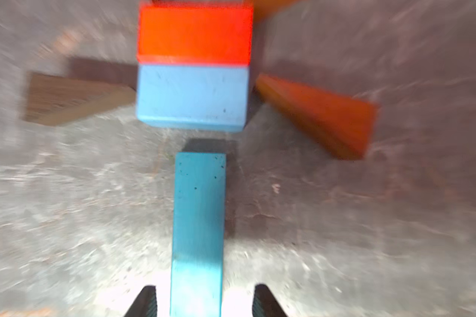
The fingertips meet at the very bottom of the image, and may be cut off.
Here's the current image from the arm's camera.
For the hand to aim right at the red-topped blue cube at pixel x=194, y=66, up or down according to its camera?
Up
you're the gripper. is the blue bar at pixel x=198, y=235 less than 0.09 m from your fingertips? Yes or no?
Yes
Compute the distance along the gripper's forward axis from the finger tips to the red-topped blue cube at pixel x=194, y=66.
0.074 m
